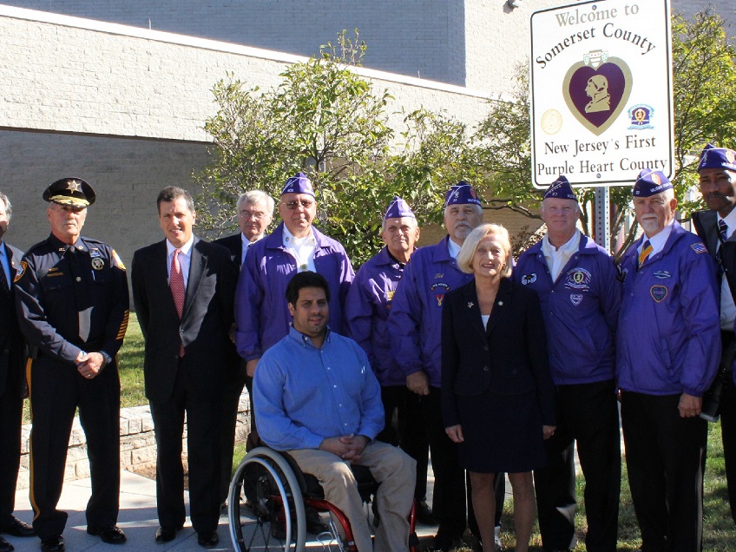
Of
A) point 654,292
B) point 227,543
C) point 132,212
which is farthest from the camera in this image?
point 132,212

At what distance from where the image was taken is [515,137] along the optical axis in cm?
1212

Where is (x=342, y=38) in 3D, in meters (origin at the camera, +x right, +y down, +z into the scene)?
(-0.27, -2.55, 9.39)

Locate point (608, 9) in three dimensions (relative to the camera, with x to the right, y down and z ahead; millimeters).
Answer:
(1187, -1311, 4312)

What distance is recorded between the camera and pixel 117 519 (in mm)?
5224

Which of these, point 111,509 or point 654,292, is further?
point 111,509

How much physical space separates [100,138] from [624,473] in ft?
45.3

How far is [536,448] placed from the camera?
4245mm

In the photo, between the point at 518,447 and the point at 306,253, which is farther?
the point at 306,253

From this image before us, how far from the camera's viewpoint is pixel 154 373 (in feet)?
15.9

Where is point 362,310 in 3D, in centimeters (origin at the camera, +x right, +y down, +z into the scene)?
(-3, 19, 496)

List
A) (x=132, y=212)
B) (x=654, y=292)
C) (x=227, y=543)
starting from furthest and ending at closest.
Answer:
(x=132, y=212) > (x=227, y=543) > (x=654, y=292)

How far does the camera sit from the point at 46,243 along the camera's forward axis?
4.90 metres

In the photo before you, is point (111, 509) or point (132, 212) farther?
point (132, 212)

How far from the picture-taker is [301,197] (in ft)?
16.4

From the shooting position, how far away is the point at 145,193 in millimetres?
16959

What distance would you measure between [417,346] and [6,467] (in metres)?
2.43

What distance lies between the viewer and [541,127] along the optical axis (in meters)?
4.58

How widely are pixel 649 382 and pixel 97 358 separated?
113 inches

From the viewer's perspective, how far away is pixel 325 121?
787 cm

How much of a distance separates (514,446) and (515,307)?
666 millimetres

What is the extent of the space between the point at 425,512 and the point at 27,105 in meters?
8.88

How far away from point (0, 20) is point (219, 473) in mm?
8752
